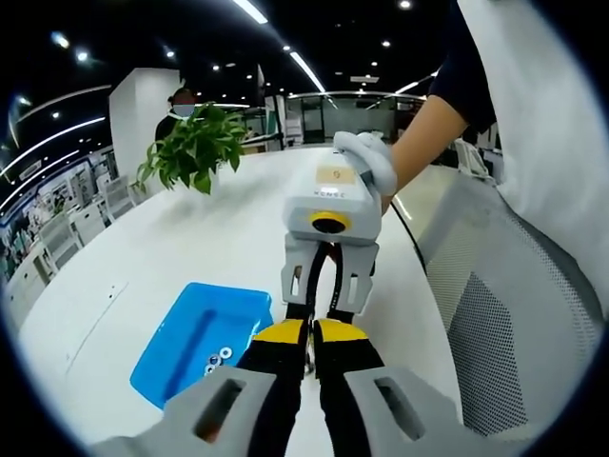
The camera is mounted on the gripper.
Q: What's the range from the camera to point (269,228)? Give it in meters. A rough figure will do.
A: approximately 0.45 m
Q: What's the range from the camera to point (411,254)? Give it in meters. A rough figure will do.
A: approximately 0.32 m
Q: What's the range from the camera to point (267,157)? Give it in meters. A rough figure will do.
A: approximately 1.40 m
